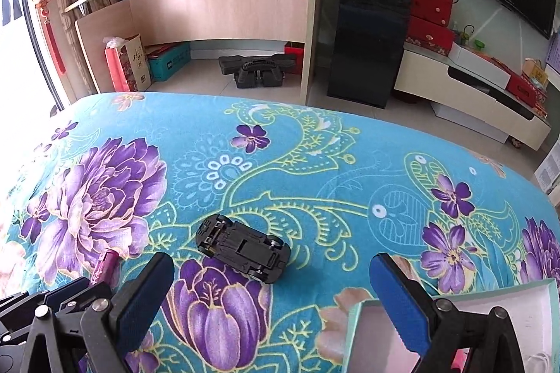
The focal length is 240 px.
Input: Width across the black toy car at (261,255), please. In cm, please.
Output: 3.3
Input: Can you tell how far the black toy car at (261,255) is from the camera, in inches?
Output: 6.4
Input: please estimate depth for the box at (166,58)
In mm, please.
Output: 1234
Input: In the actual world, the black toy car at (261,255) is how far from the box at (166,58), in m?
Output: 1.520
